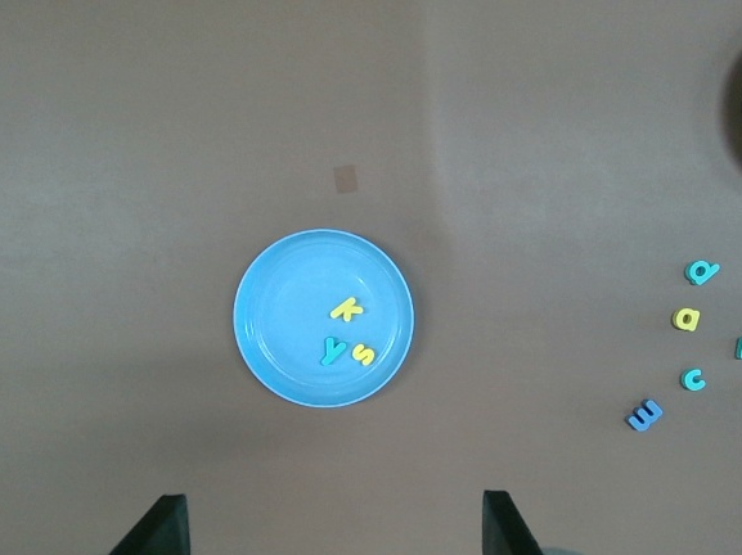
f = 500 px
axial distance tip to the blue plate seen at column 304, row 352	16 inches
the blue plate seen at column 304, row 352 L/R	left
